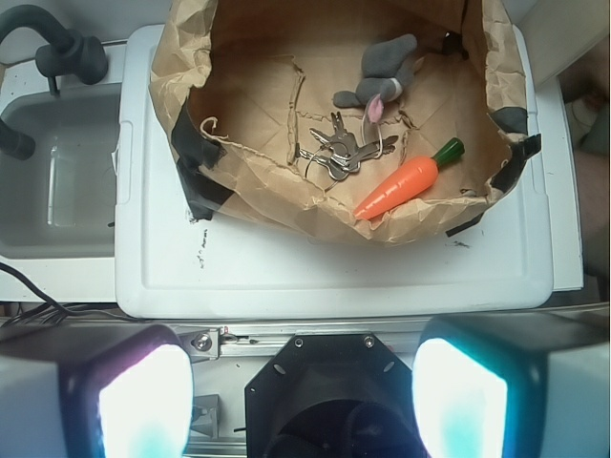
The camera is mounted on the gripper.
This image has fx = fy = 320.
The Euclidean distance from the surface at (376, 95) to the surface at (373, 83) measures 0.6 inches.
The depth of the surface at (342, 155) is 11.4 inches.
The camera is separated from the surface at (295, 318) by 11.2 inches.
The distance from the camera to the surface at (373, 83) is 10.6 inches.
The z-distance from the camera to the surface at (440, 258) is 11.2 inches.
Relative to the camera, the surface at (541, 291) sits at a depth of 10.9 inches.
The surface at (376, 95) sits 10.4 inches from the camera.
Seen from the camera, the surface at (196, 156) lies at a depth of 7.0 inches.
